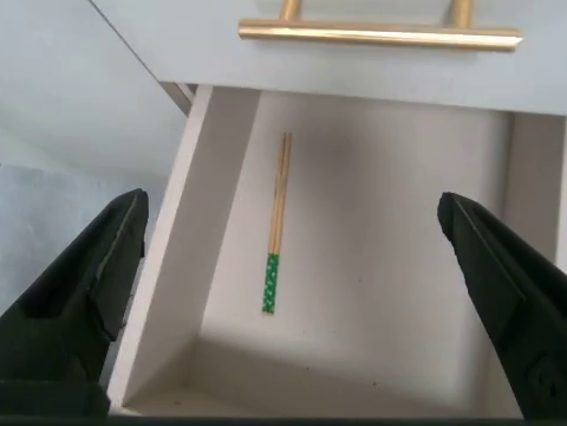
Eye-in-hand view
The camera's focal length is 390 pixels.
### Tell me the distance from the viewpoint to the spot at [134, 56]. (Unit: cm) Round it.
28

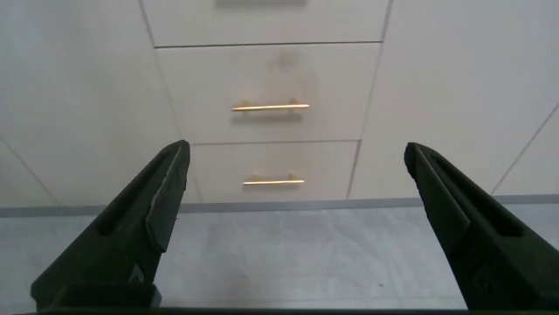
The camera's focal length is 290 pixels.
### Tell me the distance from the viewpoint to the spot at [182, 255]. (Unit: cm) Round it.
76

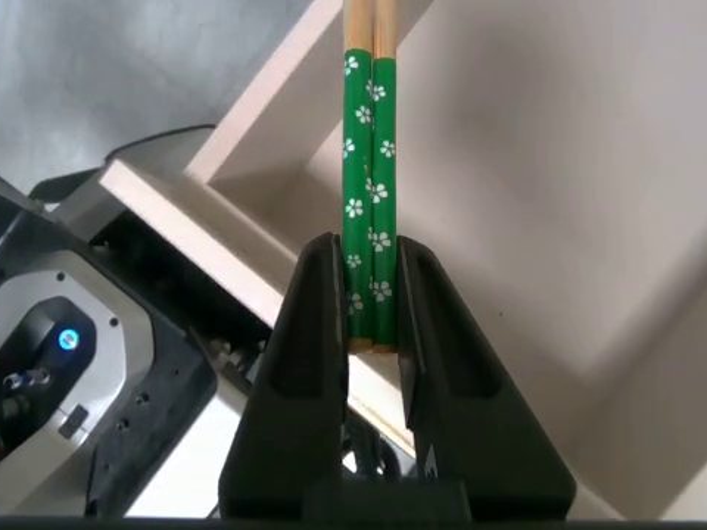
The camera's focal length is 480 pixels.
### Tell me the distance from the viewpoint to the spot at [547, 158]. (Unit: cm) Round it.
42

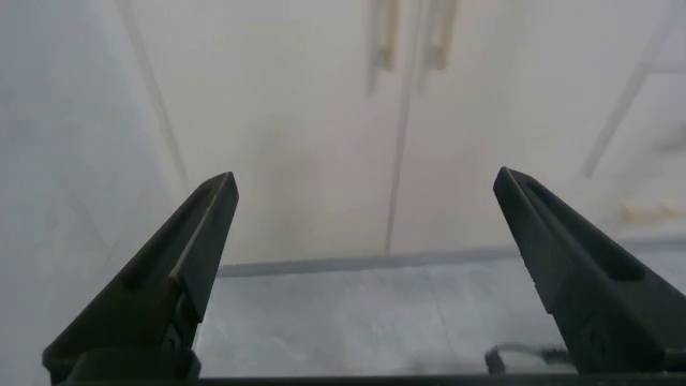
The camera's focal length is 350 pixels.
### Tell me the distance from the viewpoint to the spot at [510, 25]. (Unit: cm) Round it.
52

